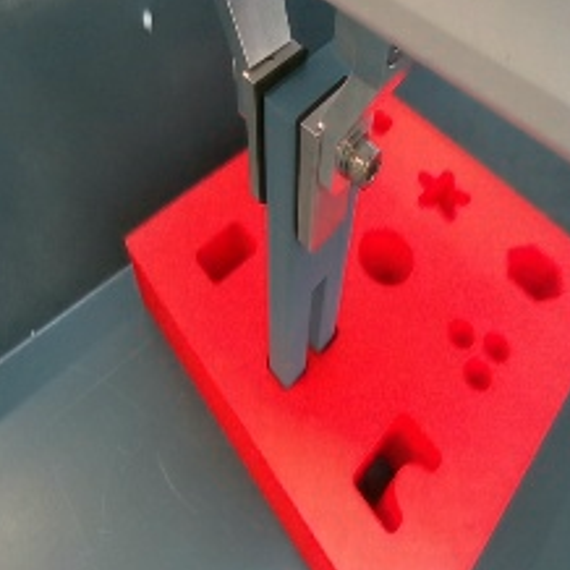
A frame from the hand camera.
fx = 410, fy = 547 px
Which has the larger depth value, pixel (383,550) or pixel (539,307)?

Pixel (539,307)

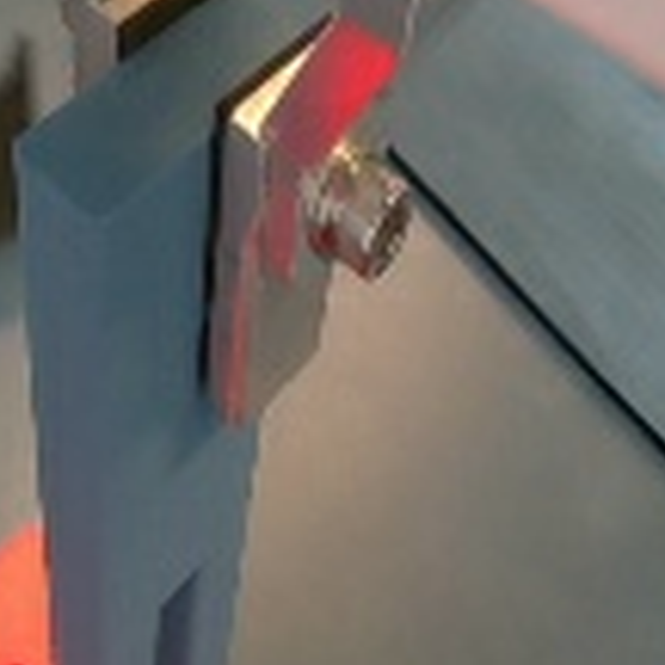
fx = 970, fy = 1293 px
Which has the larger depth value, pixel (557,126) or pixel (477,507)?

Pixel (557,126)

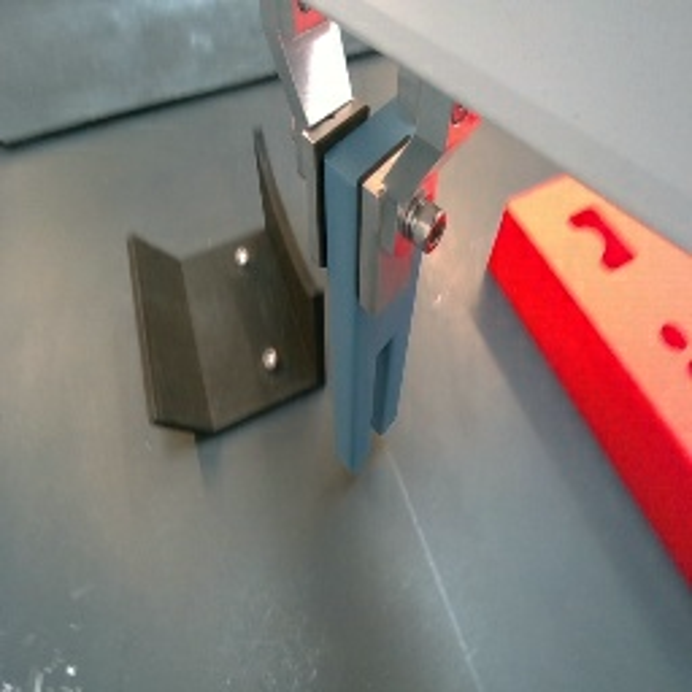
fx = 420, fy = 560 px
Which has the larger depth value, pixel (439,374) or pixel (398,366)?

Pixel (439,374)

